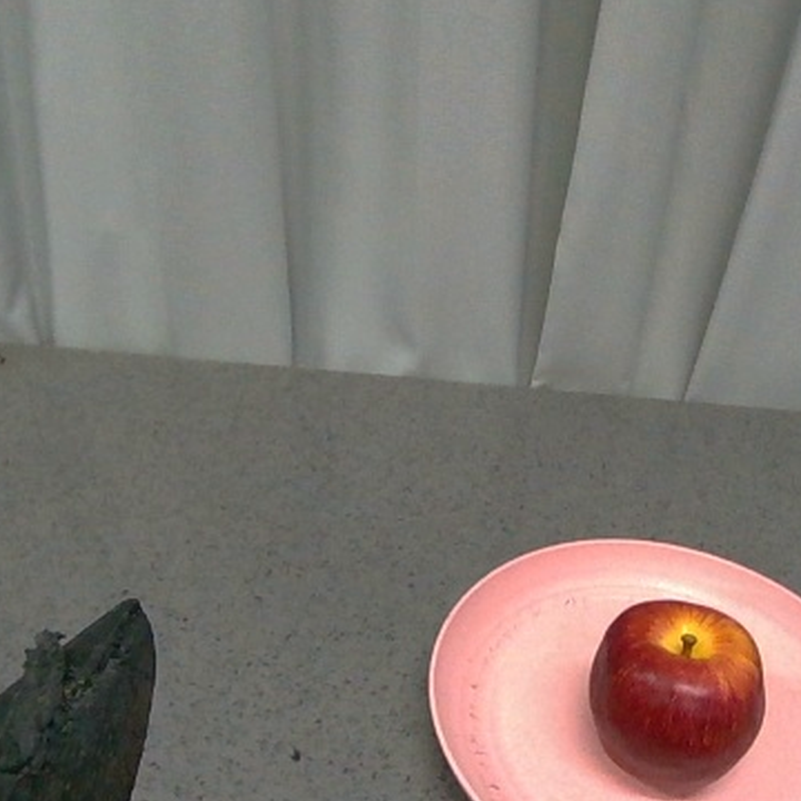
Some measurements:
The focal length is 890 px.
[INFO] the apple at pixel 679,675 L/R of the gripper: Right.
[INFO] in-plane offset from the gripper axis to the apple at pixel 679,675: 9.5 centimetres right / 19.8 centimetres down.
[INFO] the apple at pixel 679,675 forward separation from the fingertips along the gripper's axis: 20.2 centimetres.
